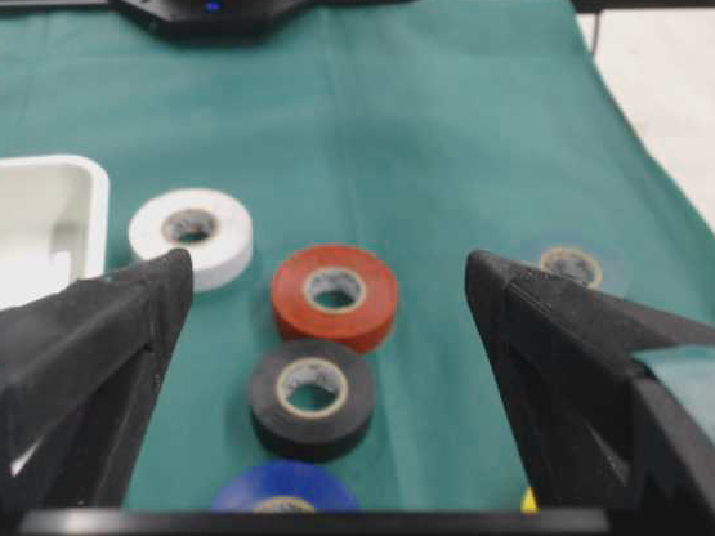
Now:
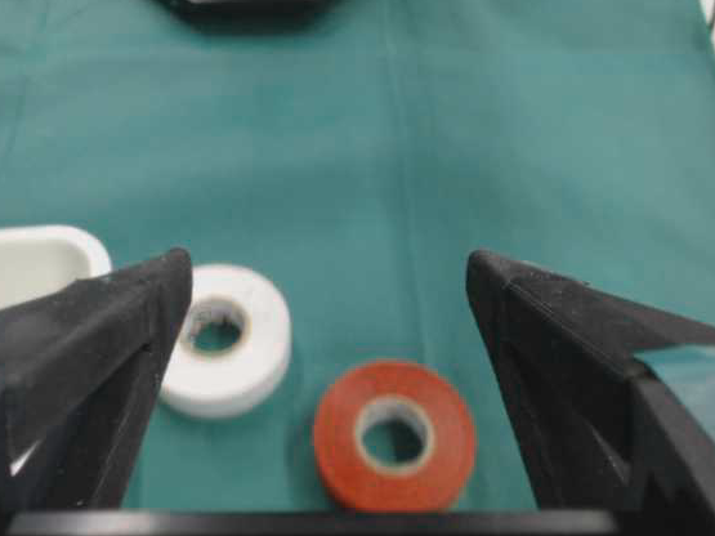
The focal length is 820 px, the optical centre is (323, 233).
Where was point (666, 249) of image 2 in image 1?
[550, 180]
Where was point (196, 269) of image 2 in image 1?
[175, 192]
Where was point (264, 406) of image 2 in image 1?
[232, 286]
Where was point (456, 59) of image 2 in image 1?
[383, 61]
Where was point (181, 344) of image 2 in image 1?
[164, 239]
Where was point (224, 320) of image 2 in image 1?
[199, 230]
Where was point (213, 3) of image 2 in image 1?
[185, 21]
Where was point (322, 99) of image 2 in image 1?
[275, 88]
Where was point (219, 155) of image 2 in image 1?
[192, 125]
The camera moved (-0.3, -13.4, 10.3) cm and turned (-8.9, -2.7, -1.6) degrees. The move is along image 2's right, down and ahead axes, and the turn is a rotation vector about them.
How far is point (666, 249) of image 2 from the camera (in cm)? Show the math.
In image 1: (550, 180)
Lens distortion: small
Corrected for the turn = (550, 180) rotated by (8.9, 2.7, 1.6) degrees = (601, 55)
Shift in y = 55 - 249 = -194 px
Pixels from centre = 55 - 233 = -178 px
Depth = (focal length · move down - pixels from centre · move ahead) / shift = (820 · (-13.4) - (-178) · 10.3) / (-194) = (-10988 - (-1833.4)) / (-194) = -9154.6 / (-194) = 47.2 cm
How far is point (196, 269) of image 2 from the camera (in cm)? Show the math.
In image 1: (175, 192)
Lens distortion: small
Corrected for the turn = (175, 192) rotated by (8.9, 2.7, 1.6) degrees = (215, 59)
Shift in y = 59 - 269 = -210 px
Pixels from centre = 59 - 233 = -174 px
Depth = (focal length · move down - pixels from centre · move ahead) / shift = (820 · (-13.4) - (-174) · 10.3) / (-210) = (-10988 - (-1792.2)) / (-210) = -9195.8 / (-210) = 43.8 cm
